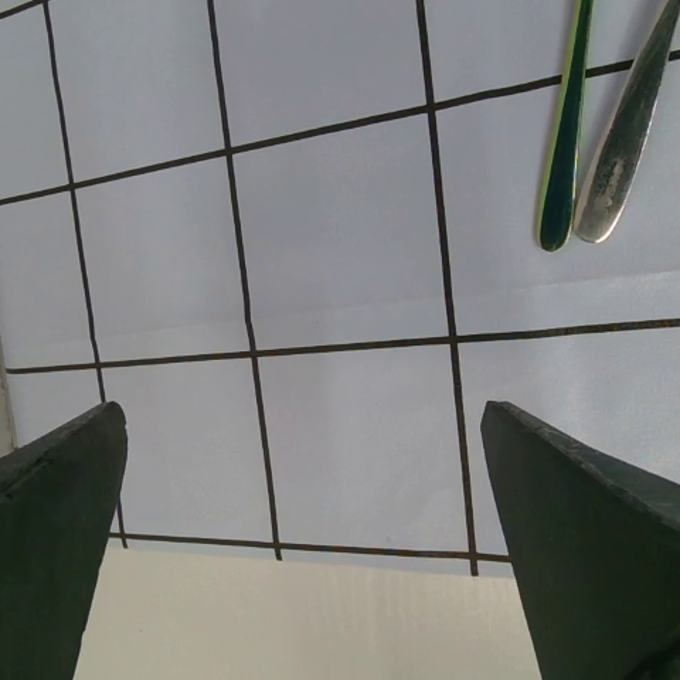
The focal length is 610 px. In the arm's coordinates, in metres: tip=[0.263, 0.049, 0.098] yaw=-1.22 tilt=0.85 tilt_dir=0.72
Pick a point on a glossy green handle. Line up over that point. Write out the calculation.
Glossy green handle: pixel (556, 208)
Spot straight below the gripper: (396, 365)
Gap right in the picture ≈ 0.055 m
Gap up in the picture ≈ 0.057 m
Picture right, in the arm's axes = (cos(yaw), sin(yaw)) = (cos(-1.22), sin(-1.22)) = (0.344, -0.939)
Picture up, in the arm's axes = (-sin(yaw), cos(yaw)) = (0.939, 0.344)
Move = gap right × picture right + gap up × picture up = 0.055 × (0.344, -0.939) + 0.057 × (0.939, 0.344) = (0.072, -0.032) m
New position = tip + move = (0.263, 0.049) + (0.072, -0.032) = (0.335, 0.017) m
Length of the move = √(0.072² + (-0.032)²) = 0.079 m
Lined up before the move (within 0.02 m)? 0.079 ≥ 0.02, so no
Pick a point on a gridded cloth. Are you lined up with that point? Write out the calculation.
Gridded cloth: pixel (259, 162)
Spot straight below the gripper: (396, 365)
Gap right in the picture ≈ -0.056 m
Gap up in the picture ≈ 0.079 m
Picture right, in the arm's axes = (cos(yaw), sin(yaw)) = (cos(-1.22), sin(-1.22)) = (0.344, -0.939)
Picture up, in the arm's axes = (-sin(yaw), cos(yaw)) = (0.939, 0.344)
Move = gap right × picture right + gap up × picture up = -0.056 × (0.344, -0.939) + 0.079 × (0.939, 0.344) = (0.055, 0.080) m
New position = tip + move = (0.263, 0.049) + (0.055, 0.080) = (0.318, 0.129) m
Length of the move = √(0.055² + 0.080²) = 0.097 m
Lined up (within 0.02 m)? 0.097 ≥ 0.02, so no
